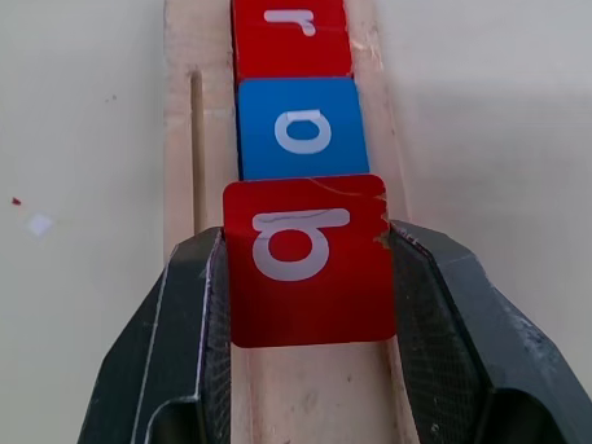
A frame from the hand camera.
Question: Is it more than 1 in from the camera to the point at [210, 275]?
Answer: Yes

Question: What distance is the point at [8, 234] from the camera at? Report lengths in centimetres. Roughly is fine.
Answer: About 12 cm

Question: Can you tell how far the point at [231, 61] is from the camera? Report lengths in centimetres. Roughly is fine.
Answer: About 13 cm

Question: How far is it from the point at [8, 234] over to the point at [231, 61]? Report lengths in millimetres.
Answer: About 71 mm

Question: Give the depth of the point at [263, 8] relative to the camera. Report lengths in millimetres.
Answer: About 135 mm

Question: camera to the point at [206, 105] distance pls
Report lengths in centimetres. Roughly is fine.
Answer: About 13 cm

